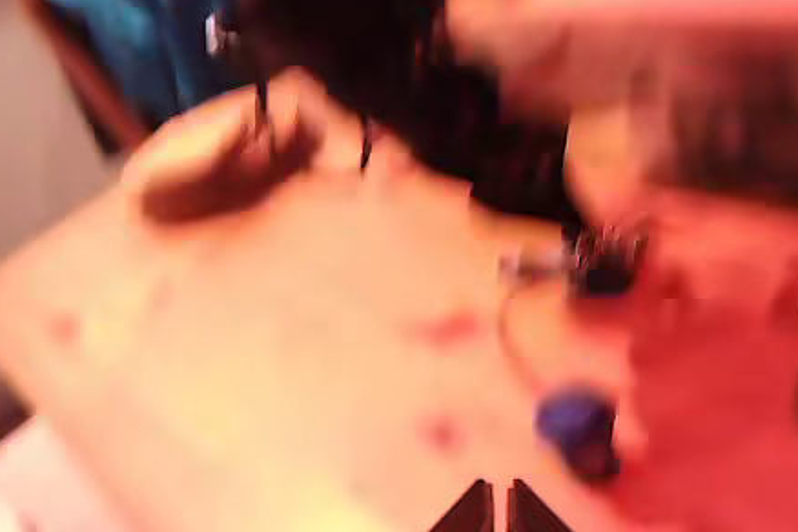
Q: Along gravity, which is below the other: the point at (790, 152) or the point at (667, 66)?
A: The point at (790, 152).
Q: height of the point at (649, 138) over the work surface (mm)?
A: Roughly 20 millimeters.
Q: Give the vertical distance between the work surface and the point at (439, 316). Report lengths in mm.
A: Roughly 0 millimeters.
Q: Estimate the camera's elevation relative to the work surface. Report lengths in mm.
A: Roughly 300 millimeters.
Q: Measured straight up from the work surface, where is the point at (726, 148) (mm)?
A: Roughly 24 millimeters.
